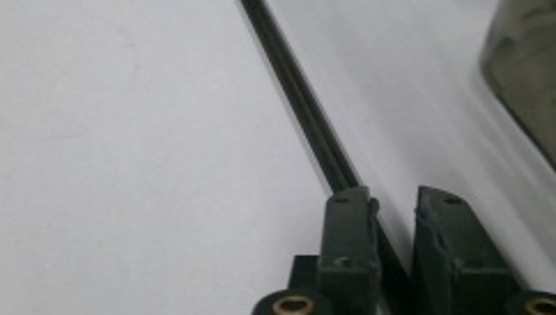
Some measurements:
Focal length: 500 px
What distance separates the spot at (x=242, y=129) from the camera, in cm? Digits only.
12.6

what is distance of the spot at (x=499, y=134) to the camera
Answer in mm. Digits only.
115

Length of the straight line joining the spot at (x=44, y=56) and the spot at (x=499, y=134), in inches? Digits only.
4.8

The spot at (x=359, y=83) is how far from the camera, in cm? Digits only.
12.6

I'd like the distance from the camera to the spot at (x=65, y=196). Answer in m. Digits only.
0.126

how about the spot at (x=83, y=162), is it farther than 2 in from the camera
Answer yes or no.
Yes.

